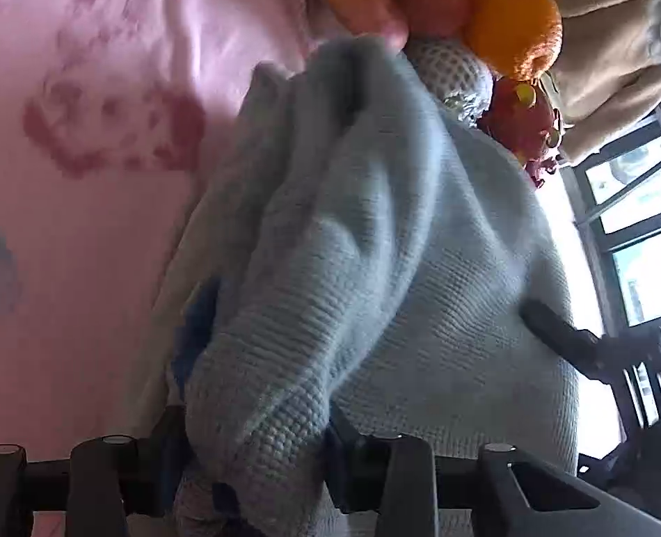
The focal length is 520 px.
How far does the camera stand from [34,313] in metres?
0.155

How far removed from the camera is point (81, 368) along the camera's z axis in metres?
0.161

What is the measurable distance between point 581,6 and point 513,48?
110.5cm

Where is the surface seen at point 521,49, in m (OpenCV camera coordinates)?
(0.171, -0.189, 0.405)

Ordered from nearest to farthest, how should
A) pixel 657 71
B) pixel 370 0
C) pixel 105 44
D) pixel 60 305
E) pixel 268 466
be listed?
pixel 268 466 < pixel 60 305 < pixel 105 44 < pixel 370 0 < pixel 657 71

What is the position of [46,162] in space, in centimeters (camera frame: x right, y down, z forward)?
(-10.7, -4.2, 17.5)

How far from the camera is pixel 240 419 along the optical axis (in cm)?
10.7

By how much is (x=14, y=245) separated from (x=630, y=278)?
105.90 inches

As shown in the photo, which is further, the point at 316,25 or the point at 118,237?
the point at 316,25

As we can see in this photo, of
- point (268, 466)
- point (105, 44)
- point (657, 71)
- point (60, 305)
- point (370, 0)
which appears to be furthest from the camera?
point (657, 71)

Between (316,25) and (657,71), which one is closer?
(316,25)

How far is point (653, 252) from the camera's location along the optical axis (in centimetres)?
223.8

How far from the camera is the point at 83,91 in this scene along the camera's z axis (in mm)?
197

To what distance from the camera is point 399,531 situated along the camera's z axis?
0.070m

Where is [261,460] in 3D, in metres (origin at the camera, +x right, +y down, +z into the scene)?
(-0.014, 0.041, 0.106)

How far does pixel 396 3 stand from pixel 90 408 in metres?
0.381

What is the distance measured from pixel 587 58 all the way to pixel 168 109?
56.69 inches

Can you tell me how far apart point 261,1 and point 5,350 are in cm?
29.1

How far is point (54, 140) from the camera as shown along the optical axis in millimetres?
180

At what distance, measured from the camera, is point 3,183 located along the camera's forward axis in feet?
0.523

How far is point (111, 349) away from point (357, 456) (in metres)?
0.110

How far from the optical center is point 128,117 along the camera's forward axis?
21.1 centimetres

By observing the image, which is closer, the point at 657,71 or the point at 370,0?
the point at 370,0
